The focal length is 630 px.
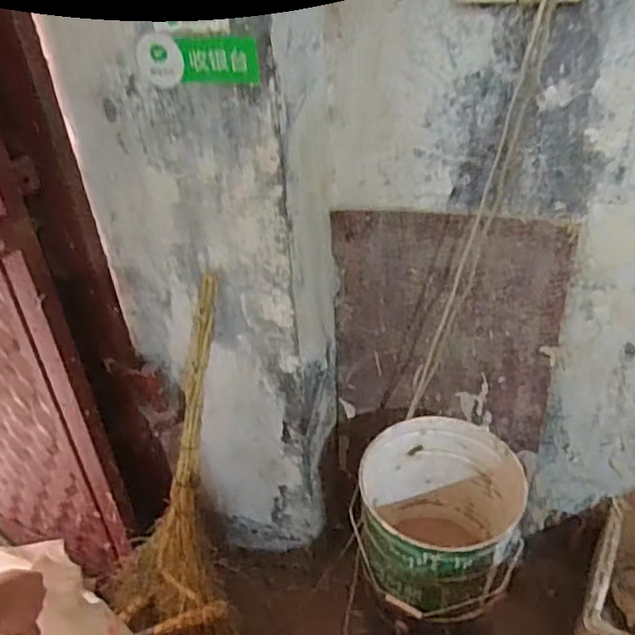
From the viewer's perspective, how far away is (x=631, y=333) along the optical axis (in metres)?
1.210

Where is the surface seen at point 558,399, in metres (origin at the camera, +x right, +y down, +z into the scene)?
(0.518, 0.176, 1.356)

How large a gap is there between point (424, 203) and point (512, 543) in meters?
0.637

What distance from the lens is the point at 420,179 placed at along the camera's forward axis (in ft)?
3.812

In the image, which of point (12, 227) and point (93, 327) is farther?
point (93, 327)

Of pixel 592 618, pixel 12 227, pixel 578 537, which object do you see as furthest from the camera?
pixel 578 537

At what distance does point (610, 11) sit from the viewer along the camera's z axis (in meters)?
0.927

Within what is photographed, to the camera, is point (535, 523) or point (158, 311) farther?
point (535, 523)

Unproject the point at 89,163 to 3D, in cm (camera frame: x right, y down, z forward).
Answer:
(-39.6, -26.7, 109.6)

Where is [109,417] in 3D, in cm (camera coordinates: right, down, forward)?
(-46.1, 22.2, 140.3)

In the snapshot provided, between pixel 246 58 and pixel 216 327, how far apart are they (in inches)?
20.25

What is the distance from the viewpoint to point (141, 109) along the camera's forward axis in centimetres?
101.0

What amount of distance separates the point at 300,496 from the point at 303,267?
0.589 meters

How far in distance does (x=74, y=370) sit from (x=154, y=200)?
356mm

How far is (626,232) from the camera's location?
1.096 m

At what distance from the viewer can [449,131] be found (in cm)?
109.7

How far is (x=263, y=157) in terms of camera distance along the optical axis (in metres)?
0.994

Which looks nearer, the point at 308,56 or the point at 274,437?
the point at 308,56

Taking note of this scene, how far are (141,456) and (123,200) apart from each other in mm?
637

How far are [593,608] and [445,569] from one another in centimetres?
40.2

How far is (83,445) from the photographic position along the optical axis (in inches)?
51.36

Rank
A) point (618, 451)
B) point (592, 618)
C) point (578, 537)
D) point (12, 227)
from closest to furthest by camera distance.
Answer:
1. point (12, 227)
2. point (592, 618)
3. point (618, 451)
4. point (578, 537)

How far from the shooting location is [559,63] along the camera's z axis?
986 mm
